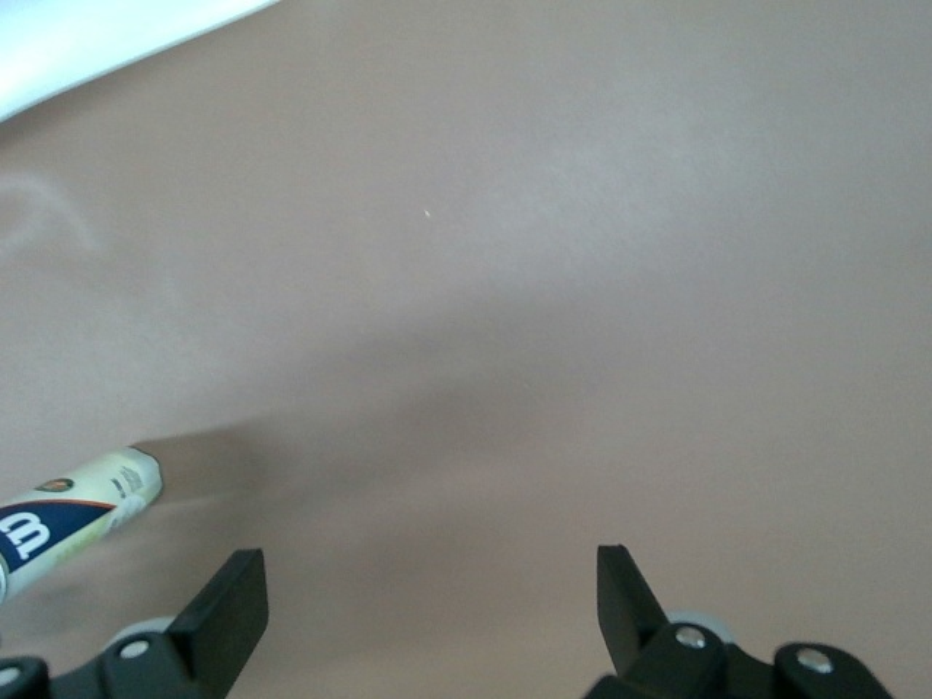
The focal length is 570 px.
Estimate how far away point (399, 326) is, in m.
0.584
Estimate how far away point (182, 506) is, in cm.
63.7
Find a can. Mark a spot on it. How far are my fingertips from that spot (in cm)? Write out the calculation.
Where the fingertips would meet: at (432, 556), depth ≈ 16.4 cm
Can: at (73, 510), depth ≈ 50.7 cm
Ahead = object depth - fingertip depth = 50.7 - 16.4 = 34.3 cm
Right of the fingertips ≈ -34.9 cm
Down from the fingertips ≈ 8.5 cm
Total distance = √(ahead² + right² + down²) = √(34.3² + (-34.9)² + 8.5²) = 49.7 cm
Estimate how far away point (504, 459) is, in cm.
59.7
